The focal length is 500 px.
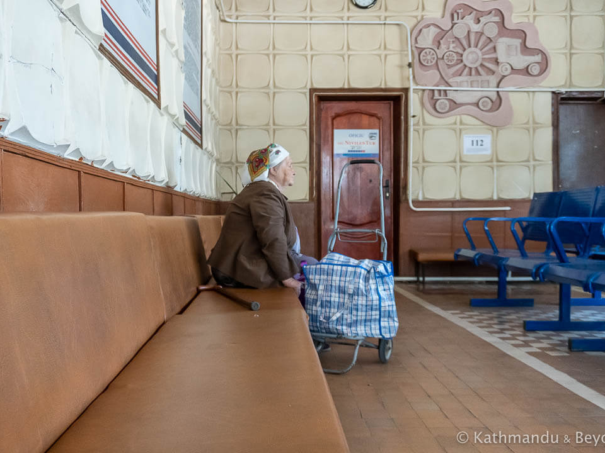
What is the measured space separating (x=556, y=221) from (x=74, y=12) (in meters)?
3.04

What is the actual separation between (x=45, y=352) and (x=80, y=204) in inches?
45.5

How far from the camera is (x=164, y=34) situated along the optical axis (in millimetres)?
3074

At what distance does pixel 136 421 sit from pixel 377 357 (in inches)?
84.0

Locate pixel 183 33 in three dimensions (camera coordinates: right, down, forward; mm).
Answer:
(-858, -1395, 3619)

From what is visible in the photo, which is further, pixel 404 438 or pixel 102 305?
pixel 404 438

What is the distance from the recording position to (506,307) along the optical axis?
4589 mm

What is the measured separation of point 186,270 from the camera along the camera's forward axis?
242cm

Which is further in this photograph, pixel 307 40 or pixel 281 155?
pixel 307 40

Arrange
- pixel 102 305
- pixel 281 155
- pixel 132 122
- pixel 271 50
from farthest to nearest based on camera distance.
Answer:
1. pixel 271 50
2. pixel 281 155
3. pixel 132 122
4. pixel 102 305

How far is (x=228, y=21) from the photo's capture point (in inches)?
237

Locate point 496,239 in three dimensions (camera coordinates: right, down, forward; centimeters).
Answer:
(237, 16, 624)

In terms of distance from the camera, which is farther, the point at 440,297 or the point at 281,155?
the point at 440,297

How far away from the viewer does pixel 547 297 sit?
16.9 ft

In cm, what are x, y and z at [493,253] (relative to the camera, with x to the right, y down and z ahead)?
(166, 23, 443)

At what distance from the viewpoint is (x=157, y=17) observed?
2893 millimetres

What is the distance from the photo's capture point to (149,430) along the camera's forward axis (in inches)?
34.4

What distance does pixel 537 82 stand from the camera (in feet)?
20.3

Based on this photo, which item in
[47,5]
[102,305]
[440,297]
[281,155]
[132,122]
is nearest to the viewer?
[102,305]

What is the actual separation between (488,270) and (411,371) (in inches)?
158

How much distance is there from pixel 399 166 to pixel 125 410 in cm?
560

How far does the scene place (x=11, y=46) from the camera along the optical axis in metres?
1.32

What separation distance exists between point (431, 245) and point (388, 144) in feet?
4.49
